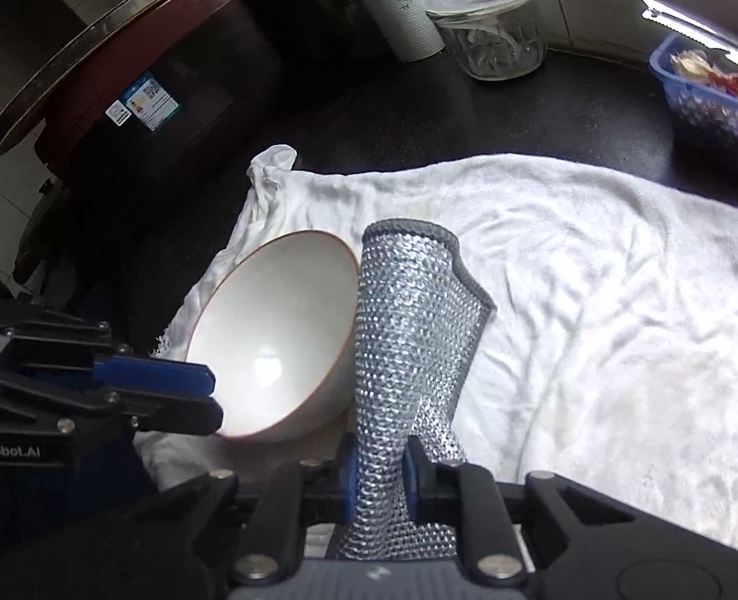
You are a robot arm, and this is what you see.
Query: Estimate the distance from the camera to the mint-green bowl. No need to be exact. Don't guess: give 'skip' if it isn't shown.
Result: skip
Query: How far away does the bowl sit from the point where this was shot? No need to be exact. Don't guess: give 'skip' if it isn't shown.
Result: 24 cm from the camera.
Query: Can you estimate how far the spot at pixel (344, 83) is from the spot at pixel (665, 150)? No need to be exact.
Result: It comes to 38 cm.
